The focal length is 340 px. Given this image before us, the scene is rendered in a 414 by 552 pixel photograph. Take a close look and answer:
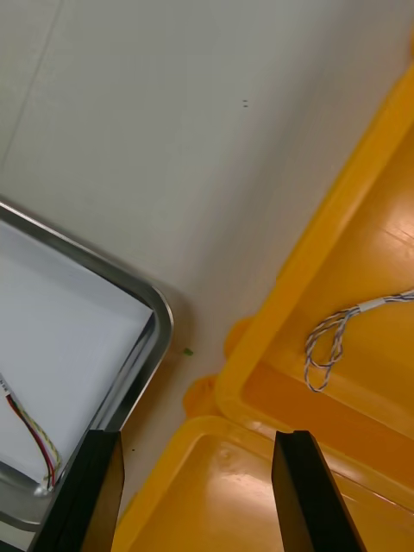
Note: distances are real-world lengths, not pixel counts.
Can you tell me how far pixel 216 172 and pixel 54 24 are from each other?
14.7 centimetres

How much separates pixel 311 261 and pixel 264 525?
27.3cm

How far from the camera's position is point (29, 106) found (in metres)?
0.24

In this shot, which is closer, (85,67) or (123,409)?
(85,67)

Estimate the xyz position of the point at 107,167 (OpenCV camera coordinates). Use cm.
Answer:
(-6.7, -7.9, 24.8)

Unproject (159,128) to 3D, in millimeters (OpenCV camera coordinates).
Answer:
(-28, -103, 239)

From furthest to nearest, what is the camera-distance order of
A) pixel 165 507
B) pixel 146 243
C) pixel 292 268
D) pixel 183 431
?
pixel 165 507 → pixel 146 243 → pixel 183 431 → pixel 292 268

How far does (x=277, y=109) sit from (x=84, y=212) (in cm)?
15.7

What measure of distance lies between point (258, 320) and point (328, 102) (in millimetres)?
156

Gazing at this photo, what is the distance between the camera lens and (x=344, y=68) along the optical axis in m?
0.22

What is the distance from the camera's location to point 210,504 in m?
0.31

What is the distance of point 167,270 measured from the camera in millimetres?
265

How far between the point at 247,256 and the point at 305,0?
0.17m

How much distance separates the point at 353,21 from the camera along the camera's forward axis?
0.22 metres

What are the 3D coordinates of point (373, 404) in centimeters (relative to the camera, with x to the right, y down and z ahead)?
(14.5, 10.7, 28.0)

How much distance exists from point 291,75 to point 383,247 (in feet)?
0.45

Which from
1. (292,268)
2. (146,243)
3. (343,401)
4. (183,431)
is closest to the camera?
(292,268)

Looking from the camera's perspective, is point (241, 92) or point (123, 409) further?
point (123, 409)

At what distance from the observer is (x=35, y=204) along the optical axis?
0.845 feet

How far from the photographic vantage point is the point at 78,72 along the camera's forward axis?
0.764ft

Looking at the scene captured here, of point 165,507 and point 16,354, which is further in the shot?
point 165,507

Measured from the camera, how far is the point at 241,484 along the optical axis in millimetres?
306

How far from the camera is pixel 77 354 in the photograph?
283 mm
